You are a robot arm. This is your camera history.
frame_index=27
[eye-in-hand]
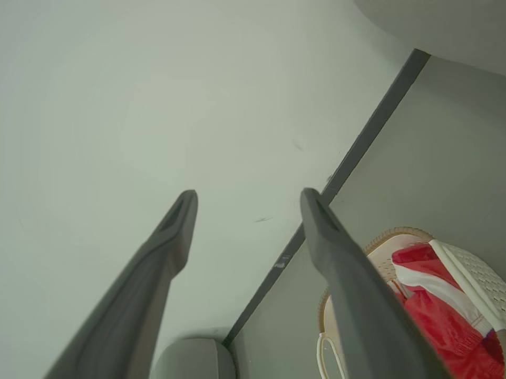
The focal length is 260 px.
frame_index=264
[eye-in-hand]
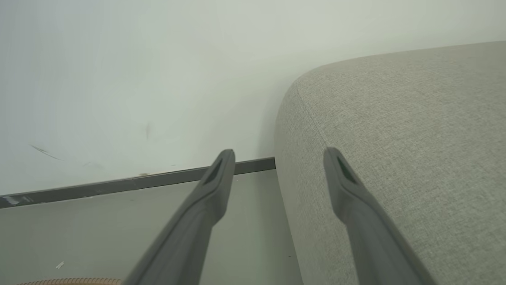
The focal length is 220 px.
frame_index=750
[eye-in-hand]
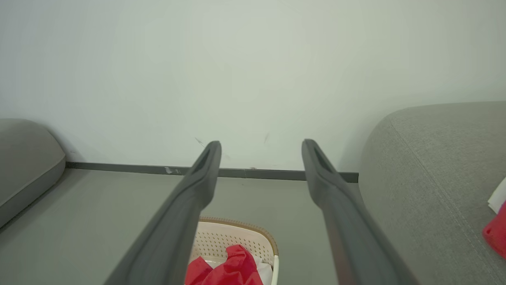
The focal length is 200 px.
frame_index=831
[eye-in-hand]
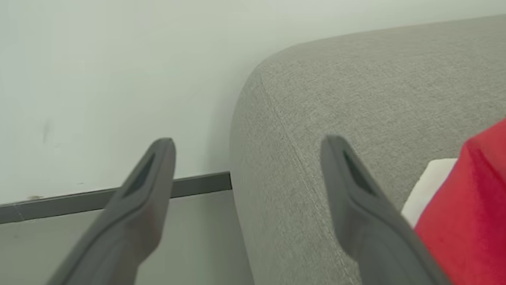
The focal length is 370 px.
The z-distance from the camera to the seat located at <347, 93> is 32.4 cm.
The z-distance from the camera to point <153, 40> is 48.4 cm.
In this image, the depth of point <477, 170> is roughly 17.4 cm.
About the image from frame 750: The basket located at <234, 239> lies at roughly 49.7 cm from the camera.
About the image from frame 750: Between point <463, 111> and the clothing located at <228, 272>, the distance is 57.7 cm.
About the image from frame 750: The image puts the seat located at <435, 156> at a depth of 30.2 cm.
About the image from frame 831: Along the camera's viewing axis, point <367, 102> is 30.8 cm out.
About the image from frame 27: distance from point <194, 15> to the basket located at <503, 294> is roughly 58.6 cm
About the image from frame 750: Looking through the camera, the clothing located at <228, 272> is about 45.6 cm away.
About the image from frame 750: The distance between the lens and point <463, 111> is 36.5 cm.
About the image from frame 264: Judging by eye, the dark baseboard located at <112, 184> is 61.6 cm from the camera.
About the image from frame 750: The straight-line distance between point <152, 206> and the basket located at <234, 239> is 42.0 cm.
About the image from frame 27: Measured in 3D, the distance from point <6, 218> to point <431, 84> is 104.4 cm.
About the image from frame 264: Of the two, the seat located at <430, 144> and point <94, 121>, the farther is point <94, 121>.
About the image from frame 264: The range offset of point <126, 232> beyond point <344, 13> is 15.3 cm.
